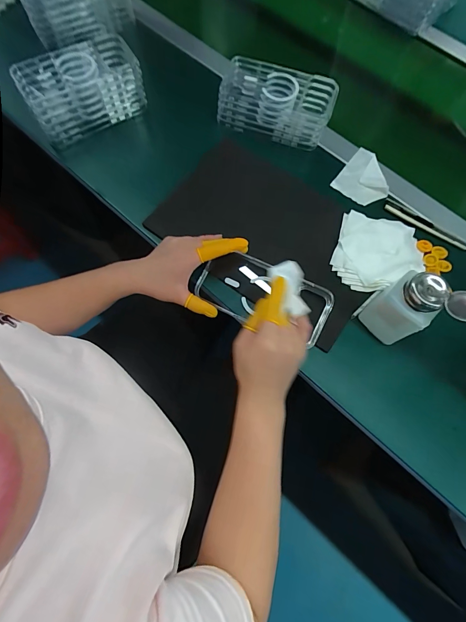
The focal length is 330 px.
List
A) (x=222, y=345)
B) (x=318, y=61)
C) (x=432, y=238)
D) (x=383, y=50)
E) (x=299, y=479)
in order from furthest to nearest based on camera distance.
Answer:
(x=299, y=479), (x=383, y=50), (x=318, y=61), (x=222, y=345), (x=432, y=238)

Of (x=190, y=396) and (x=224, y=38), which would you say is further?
(x=224, y=38)

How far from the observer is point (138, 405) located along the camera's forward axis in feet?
1.174

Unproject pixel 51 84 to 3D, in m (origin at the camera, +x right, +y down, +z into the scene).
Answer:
(-0.258, -0.321, 0.461)

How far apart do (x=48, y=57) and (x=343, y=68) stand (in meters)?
0.480

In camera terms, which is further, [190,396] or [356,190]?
[190,396]

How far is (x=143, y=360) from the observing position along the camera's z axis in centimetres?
57.4

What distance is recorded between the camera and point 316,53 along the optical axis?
0.629m

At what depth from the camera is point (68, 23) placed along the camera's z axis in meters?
0.532

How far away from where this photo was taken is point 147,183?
25.05 inches

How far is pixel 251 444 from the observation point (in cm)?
35.1

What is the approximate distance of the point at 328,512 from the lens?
0.987 meters

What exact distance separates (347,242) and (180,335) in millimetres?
310

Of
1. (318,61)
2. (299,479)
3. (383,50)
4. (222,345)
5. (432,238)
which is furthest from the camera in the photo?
(299,479)

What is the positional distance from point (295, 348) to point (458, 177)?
58.8cm

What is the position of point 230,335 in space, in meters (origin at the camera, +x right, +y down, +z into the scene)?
(-0.005, 0.042, 0.558)

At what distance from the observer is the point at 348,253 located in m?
0.442

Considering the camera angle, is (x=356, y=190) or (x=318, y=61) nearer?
(x=356, y=190)

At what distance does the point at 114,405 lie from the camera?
1.069 feet

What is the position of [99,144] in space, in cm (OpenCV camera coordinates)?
(-24.9, -30.8, 60.4)

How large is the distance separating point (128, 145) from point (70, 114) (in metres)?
0.155

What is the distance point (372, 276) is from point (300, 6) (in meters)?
0.746

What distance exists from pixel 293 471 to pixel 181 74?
1.083 m
